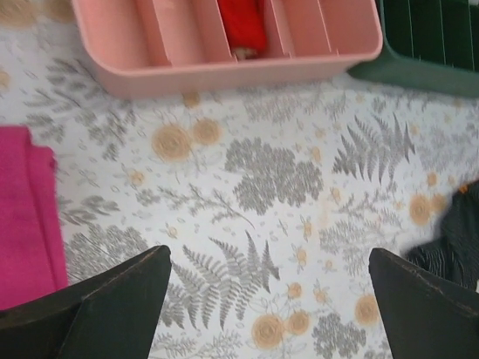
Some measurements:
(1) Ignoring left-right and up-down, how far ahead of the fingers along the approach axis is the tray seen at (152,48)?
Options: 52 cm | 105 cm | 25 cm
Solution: 25 cm
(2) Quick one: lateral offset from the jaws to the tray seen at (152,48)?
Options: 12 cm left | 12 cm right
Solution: 12 cm left
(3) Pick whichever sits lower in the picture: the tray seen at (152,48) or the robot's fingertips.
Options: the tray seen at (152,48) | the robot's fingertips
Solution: the robot's fingertips
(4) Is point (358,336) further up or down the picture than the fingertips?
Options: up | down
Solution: down
